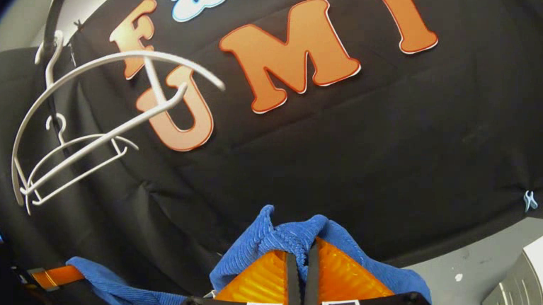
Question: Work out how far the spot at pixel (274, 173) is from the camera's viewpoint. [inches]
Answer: 31.3 inches

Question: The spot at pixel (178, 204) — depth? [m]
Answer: 0.937 metres

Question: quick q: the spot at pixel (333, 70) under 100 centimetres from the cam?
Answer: yes

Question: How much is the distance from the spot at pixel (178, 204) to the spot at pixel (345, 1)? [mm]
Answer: 1119 millimetres

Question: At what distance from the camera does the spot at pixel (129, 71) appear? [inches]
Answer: 29.4 inches

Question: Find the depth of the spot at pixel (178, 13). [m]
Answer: 0.658 metres

